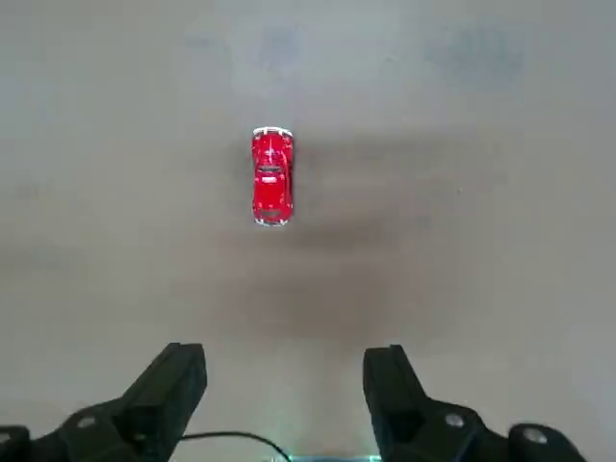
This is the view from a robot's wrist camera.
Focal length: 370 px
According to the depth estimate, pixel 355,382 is 55.7 centimetres from the camera.
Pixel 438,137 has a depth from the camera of 42.1 centimetres.
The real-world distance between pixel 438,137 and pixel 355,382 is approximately 36.8 centimetres.
